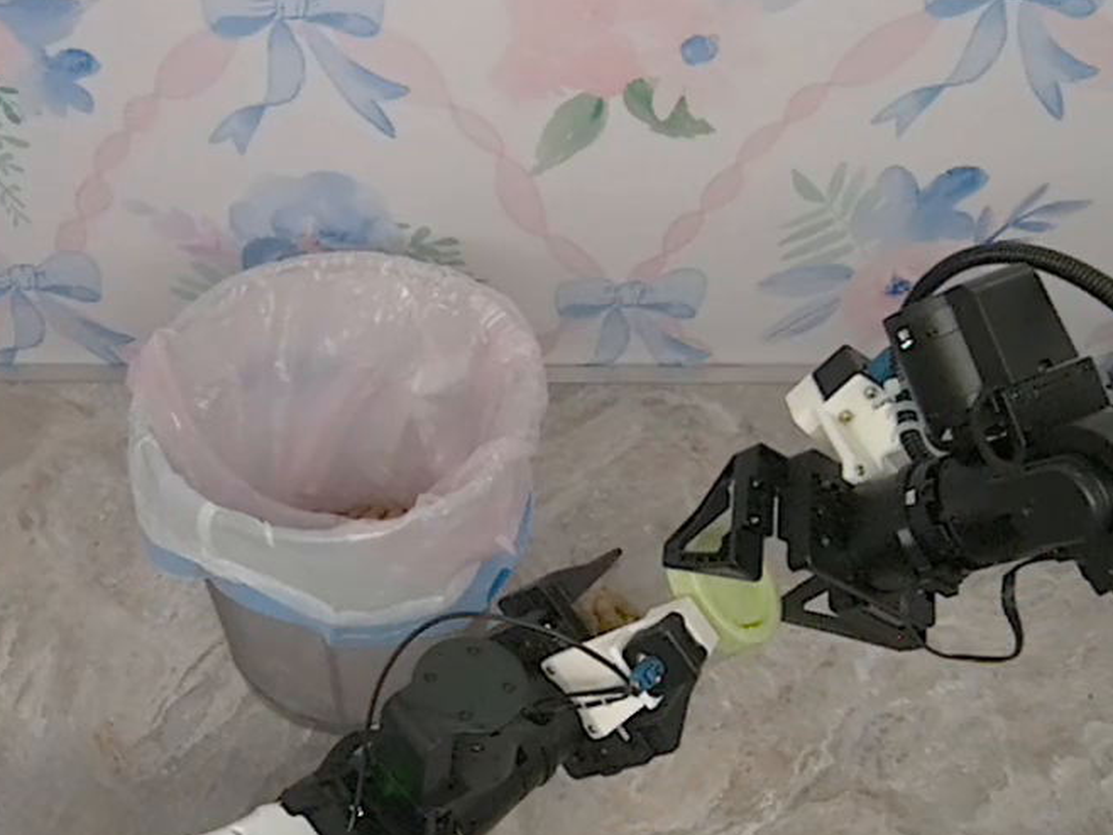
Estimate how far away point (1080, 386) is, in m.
0.542
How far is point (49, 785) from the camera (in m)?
0.964
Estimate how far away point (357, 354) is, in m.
0.934
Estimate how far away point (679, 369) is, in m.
1.277
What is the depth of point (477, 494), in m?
0.780
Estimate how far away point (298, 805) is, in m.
0.624
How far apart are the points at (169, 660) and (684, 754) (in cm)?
42.1
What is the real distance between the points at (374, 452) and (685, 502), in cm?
30.4
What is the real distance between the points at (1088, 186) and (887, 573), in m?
0.686
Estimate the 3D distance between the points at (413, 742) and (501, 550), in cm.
25.8
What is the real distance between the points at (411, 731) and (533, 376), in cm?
32.1
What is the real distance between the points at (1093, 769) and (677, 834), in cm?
33.2
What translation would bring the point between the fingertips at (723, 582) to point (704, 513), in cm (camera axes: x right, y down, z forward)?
-2.0, -3.9, -5.0
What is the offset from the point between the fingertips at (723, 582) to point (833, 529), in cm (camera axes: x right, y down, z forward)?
3.5, -3.1, -9.2
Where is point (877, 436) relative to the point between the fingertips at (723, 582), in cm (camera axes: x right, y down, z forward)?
6.9, -7.9, -5.3
